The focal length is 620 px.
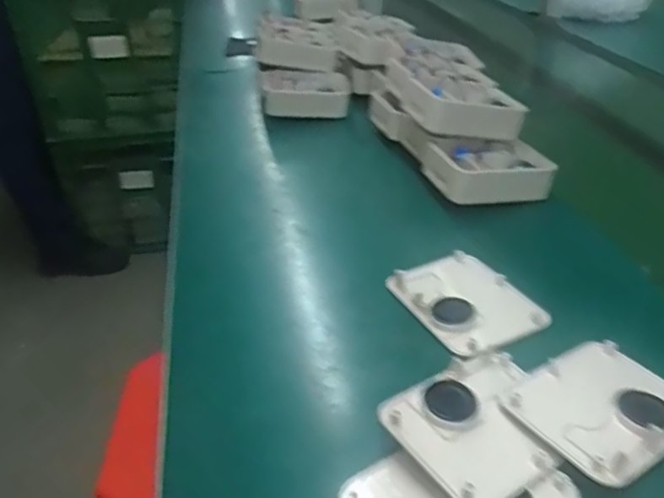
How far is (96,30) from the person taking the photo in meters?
1.851

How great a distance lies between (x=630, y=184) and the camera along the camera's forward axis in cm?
66.7

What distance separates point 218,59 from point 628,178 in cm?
88.3

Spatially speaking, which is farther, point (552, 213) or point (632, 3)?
point (632, 3)

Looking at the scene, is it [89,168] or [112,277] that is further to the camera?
[112,277]

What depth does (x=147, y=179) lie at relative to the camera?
1934mm

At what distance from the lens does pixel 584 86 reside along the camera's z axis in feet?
5.095

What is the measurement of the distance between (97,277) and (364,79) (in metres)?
1.376

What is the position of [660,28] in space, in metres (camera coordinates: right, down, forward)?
(0.758, -0.509, 1.415)

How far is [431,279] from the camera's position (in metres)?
0.591

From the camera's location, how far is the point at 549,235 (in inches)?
28.40

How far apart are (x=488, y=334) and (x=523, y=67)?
4.175 feet

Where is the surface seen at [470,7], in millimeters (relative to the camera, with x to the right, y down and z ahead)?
(358, -625, 1604)

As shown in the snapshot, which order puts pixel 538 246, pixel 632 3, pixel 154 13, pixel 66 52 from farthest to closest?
pixel 154 13
pixel 66 52
pixel 632 3
pixel 538 246

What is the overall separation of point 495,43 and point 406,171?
2.728 ft

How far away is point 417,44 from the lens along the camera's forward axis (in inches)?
36.67

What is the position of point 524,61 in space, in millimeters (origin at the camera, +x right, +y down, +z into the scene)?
(499, -486, 1602)

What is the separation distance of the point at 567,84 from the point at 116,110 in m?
1.234

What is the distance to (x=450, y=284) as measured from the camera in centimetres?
58.9

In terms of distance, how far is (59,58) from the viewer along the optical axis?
5.799 ft

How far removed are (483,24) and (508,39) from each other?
0.077 m

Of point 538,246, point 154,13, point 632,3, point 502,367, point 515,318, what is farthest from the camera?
point 154,13

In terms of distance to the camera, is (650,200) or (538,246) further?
(538,246)
